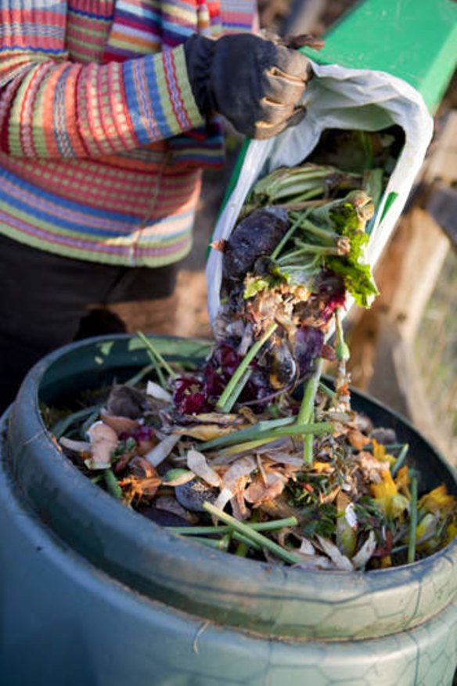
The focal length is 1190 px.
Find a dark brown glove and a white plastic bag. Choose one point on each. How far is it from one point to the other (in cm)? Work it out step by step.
Dark brown glove: at (248, 82), depth ≈ 122.6 cm
White plastic bag: at (335, 112), depth ≈ 129.3 cm
Difference across the image ≈ 9.7 cm
Depth difference = 129.3 - 122.6 = 6.7 cm
Total distance = sqrt(difference across the image^2 + depth difference^2) = sqrt(9.7^2 + 6.7^2) = 11.8 cm
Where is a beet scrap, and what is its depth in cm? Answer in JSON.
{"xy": [253, 240], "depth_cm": 122.7}
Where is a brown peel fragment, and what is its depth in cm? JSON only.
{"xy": [101, 445], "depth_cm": 120.2}
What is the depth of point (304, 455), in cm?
116.2
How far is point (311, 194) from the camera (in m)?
1.293
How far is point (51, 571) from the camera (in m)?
1.044
